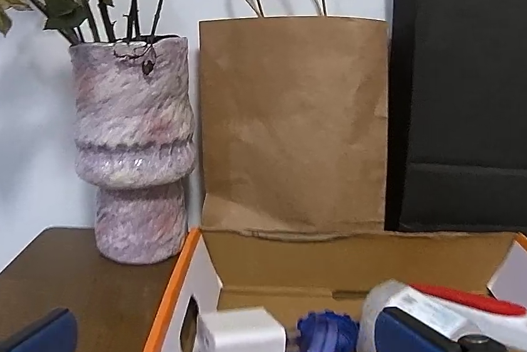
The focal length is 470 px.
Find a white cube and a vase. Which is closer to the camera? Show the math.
White cube: pixel (234, 339), depth ≈ 30.0 cm
Vase: pixel (136, 152), depth ≈ 44.9 cm
Depths: 30.0 < 44.9
Answer: white cube
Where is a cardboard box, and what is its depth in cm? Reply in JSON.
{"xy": [224, 268], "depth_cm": 44.1}
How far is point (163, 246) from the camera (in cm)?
50.5
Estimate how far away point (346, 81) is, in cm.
45.9
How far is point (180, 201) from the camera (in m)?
0.52
